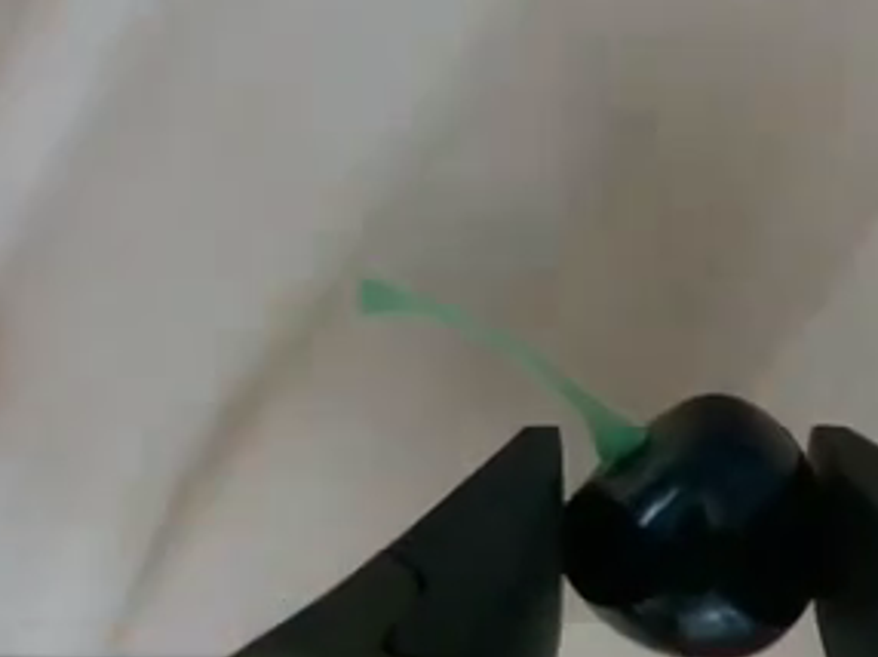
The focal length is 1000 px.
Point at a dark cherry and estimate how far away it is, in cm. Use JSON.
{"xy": [692, 520], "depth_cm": 8.6}
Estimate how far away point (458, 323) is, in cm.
11.0
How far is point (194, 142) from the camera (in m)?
0.107
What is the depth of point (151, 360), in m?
0.112
